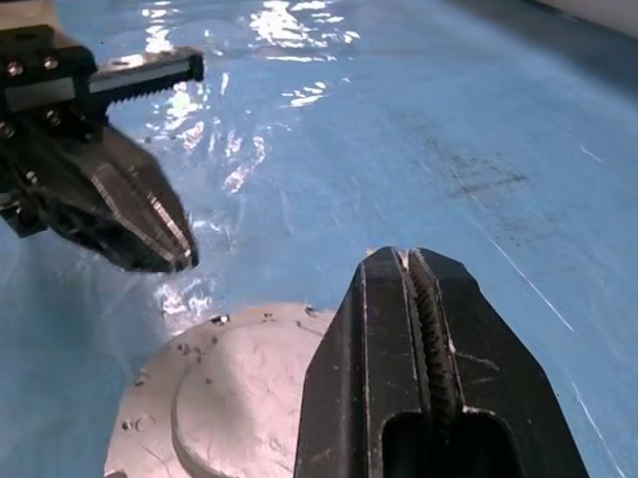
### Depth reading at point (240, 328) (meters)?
It's 0.188 metres away.

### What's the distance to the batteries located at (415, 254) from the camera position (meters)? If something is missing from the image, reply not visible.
not visible

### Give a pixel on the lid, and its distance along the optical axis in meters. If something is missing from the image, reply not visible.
(215, 404), 0.161 metres

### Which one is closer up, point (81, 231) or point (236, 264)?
Point (81, 231), I think.

